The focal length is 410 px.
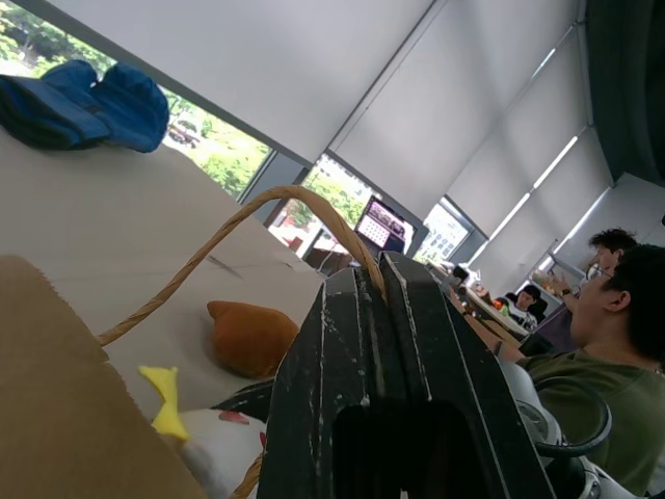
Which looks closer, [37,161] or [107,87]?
[37,161]

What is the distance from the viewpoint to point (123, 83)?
60.5 centimetres

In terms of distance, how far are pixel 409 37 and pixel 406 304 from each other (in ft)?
5.947

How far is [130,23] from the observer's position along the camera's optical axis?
86.0 centimetres

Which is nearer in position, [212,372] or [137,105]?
[212,372]

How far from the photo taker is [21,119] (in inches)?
17.20

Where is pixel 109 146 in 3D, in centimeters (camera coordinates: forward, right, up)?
(59.8, -32.5, 15.3)

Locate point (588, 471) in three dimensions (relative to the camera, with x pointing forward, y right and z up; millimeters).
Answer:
(280, 176, -152)

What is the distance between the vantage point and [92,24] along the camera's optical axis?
810 millimetres

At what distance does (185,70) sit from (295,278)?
684 mm

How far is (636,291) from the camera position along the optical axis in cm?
84.1

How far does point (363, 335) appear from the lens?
0.066 metres

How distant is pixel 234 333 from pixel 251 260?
263 millimetres

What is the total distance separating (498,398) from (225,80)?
1214 millimetres

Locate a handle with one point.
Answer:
(223,232)

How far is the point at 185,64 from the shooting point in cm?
101.1

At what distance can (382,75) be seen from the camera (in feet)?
5.505
